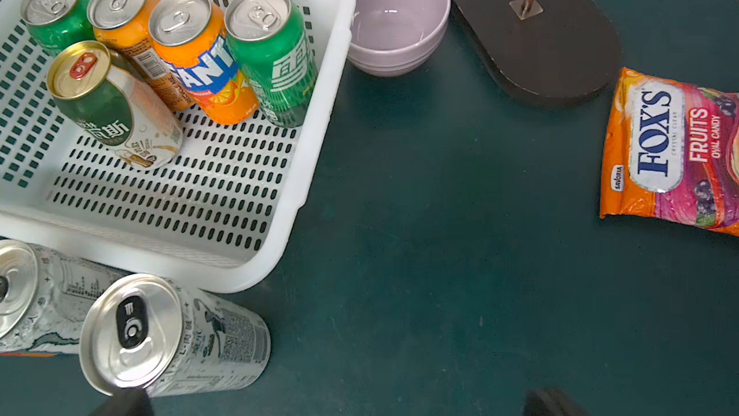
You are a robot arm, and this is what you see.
- How far should the bright green can at x=265, y=29 move left/right, up/down and forward/back, in the camera's frame, to reach where the orange can at x=188, y=19 is?
- Left 6.6 cm; up 1.3 cm; forward 1.4 cm
- Destination is the white Monster can at x=169, y=338. Moving the orange can at x=188, y=19 there: closer to the camera or farther from the camera?
- Closer
- The gripper should back off from the white Monster can at x=169, y=338; which way should it move sideways?
- Right
- To bring the orange can at x=188, y=19 over to the white Monster can at x=169, y=338, does the robot need to move it down or up in the image?
- Down
